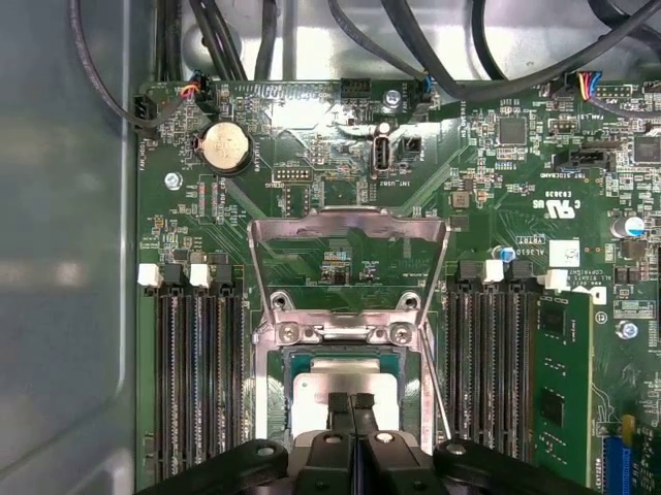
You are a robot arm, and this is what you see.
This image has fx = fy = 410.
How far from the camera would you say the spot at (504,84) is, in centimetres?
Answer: Looks like 16.8 cm.
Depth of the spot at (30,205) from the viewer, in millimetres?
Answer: About 119 mm from the camera.
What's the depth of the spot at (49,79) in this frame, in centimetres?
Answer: It's about 12.6 cm away.
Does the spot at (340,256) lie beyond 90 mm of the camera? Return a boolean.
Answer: true
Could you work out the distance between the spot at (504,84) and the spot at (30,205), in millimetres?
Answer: Approximately 177 mm.
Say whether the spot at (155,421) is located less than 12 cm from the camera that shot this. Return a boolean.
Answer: false
